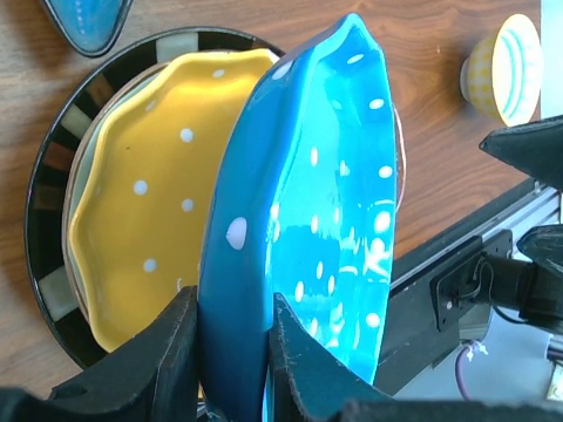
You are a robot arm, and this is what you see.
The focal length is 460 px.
Which sits further from the lens, point column 333, row 168 or point column 127, row 396? Format: JSON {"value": "point column 333, row 168"}
Report the depth value at the black-rimmed plate at column 54, row 170. (Unit: inches) Format: JSON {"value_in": 8.4}
The orange scalloped plate at column 154, row 194 — depth (inches)? Format: JSON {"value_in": 9.1}
So how far away from us is point column 503, row 81 in this picture (inches)? Format: JSON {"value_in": 21.1}
depth check: point column 550, row 285 beyond point column 208, row 362? Format: JSON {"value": true}
